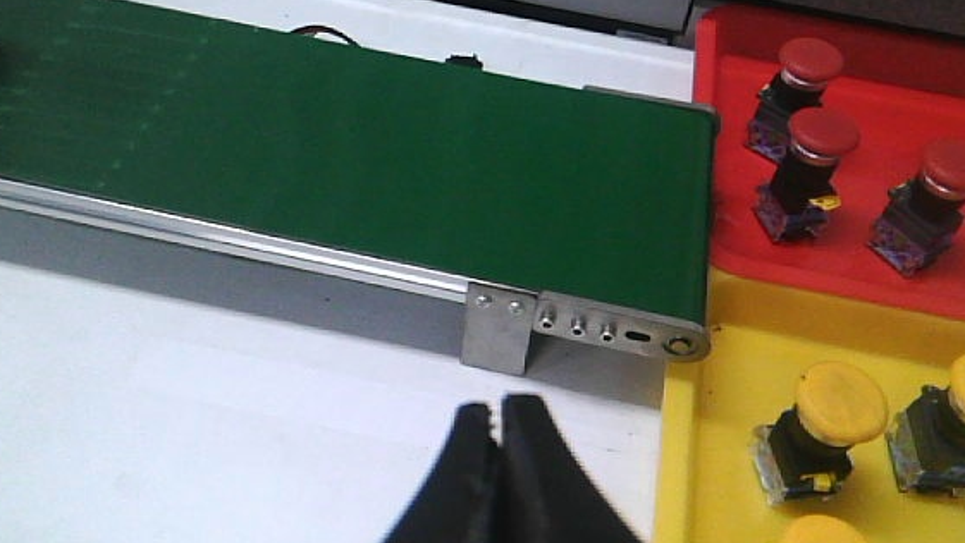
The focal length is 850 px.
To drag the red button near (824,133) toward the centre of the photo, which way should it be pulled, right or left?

Left.

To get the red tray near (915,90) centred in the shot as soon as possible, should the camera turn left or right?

Right.

